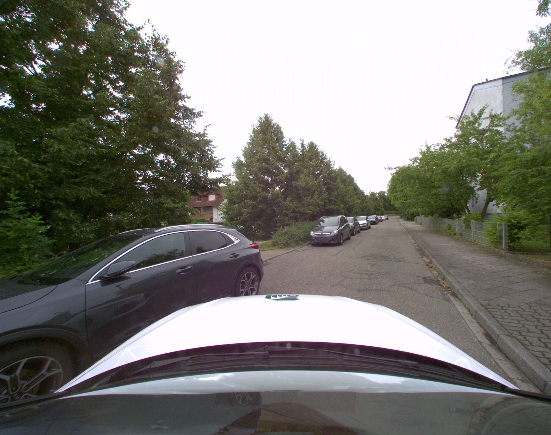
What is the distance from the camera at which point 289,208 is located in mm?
14422

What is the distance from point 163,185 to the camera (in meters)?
6.70

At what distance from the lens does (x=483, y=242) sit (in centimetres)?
715

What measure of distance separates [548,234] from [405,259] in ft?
12.7

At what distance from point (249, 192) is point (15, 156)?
11.1 meters

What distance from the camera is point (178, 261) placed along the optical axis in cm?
271

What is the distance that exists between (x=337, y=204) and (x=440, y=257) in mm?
16880

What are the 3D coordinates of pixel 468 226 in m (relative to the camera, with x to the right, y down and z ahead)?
(8.71, 0.45, 9.51)

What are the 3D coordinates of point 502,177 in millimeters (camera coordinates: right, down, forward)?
(6056, -1033, 5599)

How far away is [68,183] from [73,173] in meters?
1.95

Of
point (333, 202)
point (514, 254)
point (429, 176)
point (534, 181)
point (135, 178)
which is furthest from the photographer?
point (333, 202)

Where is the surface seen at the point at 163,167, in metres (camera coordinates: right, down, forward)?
(-4.06, -1.68, 7.24)

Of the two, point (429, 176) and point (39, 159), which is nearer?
point (39, 159)

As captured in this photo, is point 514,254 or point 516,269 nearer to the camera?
point 516,269

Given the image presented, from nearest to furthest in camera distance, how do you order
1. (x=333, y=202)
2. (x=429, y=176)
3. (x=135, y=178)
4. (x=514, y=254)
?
(x=514, y=254) < (x=135, y=178) < (x=429, y=176) < (x=333, y=202)

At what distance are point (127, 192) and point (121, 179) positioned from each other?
479 millimetres

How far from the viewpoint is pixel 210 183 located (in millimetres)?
8136

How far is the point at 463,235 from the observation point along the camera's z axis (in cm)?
1048

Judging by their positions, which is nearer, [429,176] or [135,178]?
[135,178]

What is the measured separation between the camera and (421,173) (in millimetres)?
14666

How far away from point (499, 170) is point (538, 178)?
2.59 ft

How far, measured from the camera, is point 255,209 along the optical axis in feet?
47.6

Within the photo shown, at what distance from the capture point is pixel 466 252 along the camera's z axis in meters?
7.35
